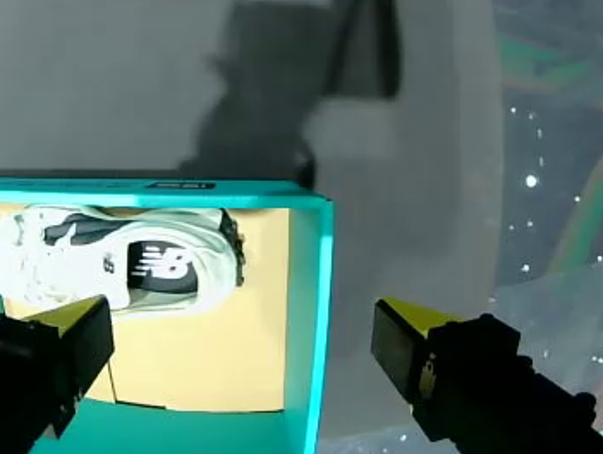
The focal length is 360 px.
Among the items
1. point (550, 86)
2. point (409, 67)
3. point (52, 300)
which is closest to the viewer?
point (52, 300)

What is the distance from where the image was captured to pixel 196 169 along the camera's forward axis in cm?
35.7

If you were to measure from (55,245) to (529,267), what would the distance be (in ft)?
5.50

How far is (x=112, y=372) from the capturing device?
1.230ft

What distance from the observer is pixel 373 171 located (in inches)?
15.42

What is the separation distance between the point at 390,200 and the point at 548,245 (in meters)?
1.45

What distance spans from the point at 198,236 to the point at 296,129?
15.6cm

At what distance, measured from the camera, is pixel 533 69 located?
1.23 meters

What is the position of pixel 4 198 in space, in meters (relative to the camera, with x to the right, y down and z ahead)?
(-0.216, -0.012, 0.201)

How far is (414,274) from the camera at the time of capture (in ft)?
1.40

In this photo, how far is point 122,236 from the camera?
0.880ft

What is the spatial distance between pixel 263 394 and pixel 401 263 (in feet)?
0.74

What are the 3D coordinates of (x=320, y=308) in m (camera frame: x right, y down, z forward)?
(0.014, 0.059, 0.260)

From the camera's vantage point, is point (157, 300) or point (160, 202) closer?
point (160, 202)

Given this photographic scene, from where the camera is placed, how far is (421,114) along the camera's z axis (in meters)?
0.39

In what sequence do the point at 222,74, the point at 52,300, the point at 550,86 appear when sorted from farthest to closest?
the point at 550,86, the point at 222,74, the point at 52,300

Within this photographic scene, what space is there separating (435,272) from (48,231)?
0.43m

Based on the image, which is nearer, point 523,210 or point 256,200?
point 256,200

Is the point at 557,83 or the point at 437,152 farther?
the point at 557,83

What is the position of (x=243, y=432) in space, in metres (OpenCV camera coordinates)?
(-0.060, 0.245, 0.377)

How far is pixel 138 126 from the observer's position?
0.34 m

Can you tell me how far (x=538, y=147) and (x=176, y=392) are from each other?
5.122ft

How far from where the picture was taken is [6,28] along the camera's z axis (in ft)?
0.91
